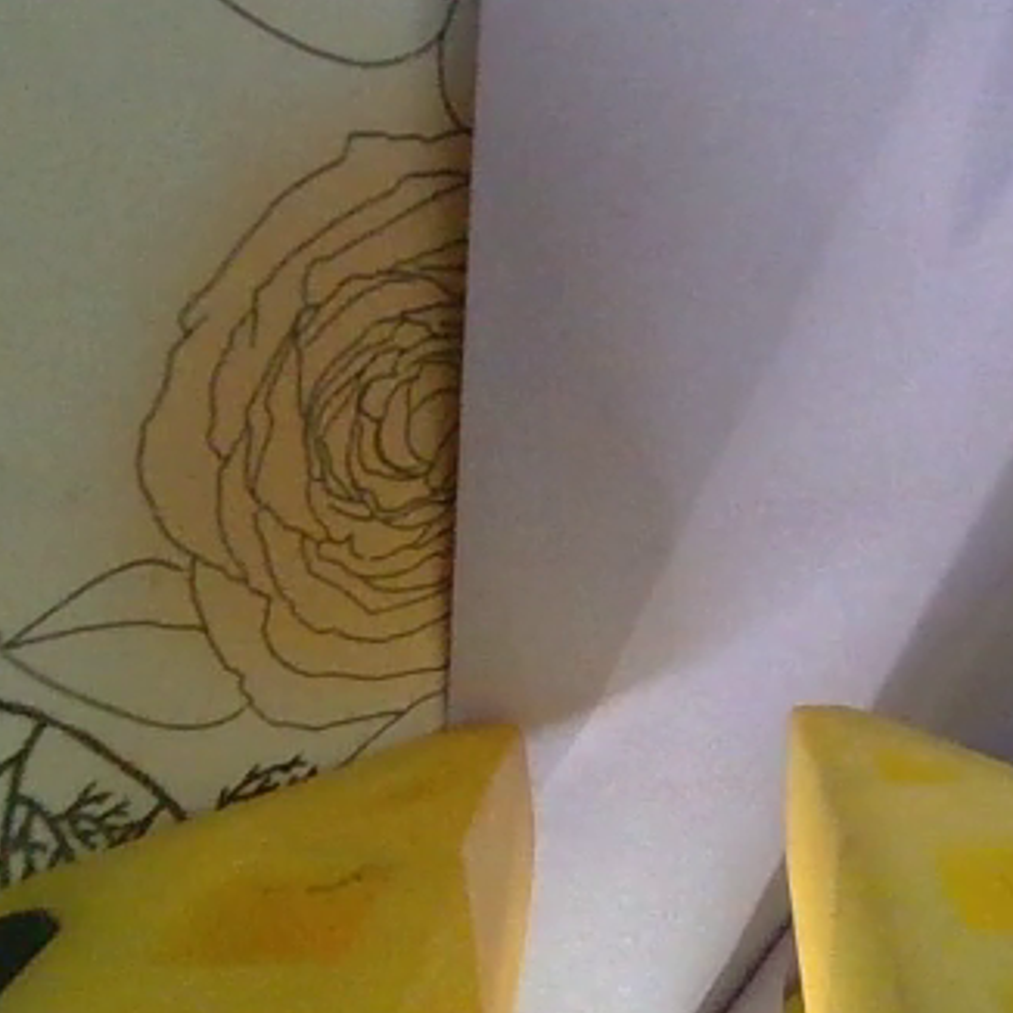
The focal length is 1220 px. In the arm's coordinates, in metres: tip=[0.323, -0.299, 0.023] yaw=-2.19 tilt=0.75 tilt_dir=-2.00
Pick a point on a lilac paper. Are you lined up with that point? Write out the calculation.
Lilac paper: pixel (849, 147)
Going straight down, the gripper lands at: (596, 732)
Error right in the picture ≈ 0.025 m
Error up in the picture ≈ 0.045 m
Picture right, in the arm's axes = (cos(yaw), sin(yaw)) = (cos(-2.19), sin(-2.19)) = (-0.580, -0.814)
Picture up, in the arm's axes = (-sin(yaw), cos(yaw)) = (0.814, -0.580)
Move = error right · picture right + error up · picture up = 0.025 · (-0.580, -0.814) + 0.045 · (0.814, -0.580) = (0.022, -0.046) m
New position = tip + move = (0.323, -0.299) + (0.022, -0.046) = (0.345, -0.345) m
Distance to move = √(0.022² + (-0.046)²) = 0.051 m
Lined up (within 0.02 m)? 0.051 ≥ 0.02, so no
